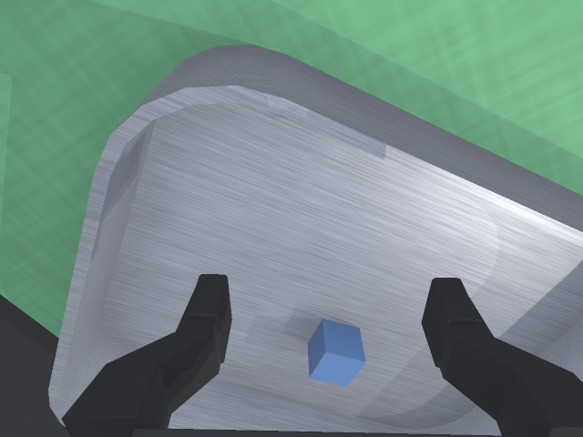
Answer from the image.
- Quick one: depth of the block at (335, 352)? No need to be exact. Say it as you would aloud.
- Twenty-three centimetres
- how far away is point (93, 223) from the camera in this shot
No need to be exact. Say it as you would aloud.
- Fourteen centimetres
- What's the distance from my viewpoint to point (138, 264)? No need to be exact. Say it as you would aloud.
- Twenty-three centimetres
